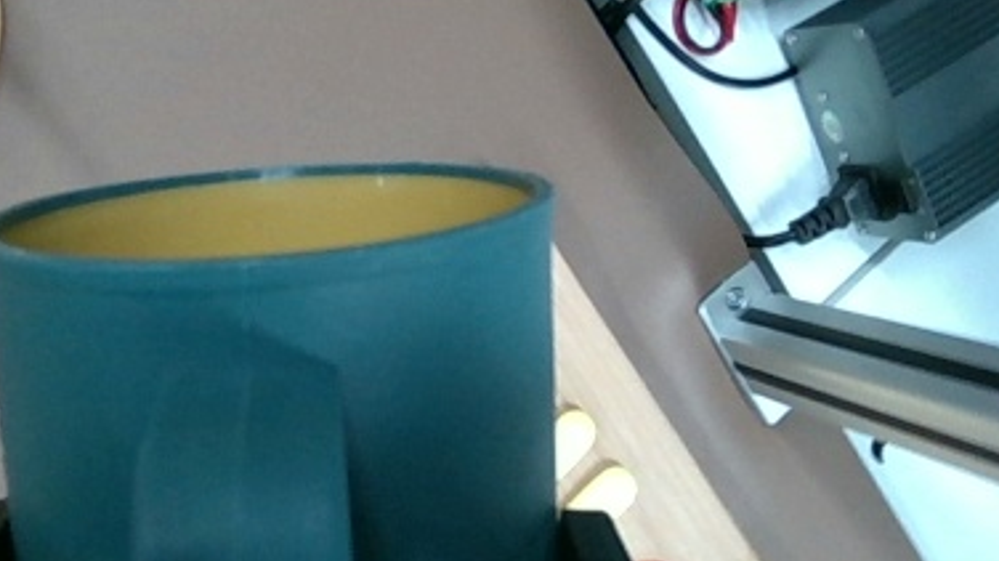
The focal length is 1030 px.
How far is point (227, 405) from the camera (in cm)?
10.1
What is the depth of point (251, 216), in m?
0.167
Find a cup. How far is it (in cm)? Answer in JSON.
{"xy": [274, 378], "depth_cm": 10.4}
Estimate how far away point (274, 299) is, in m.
0.105
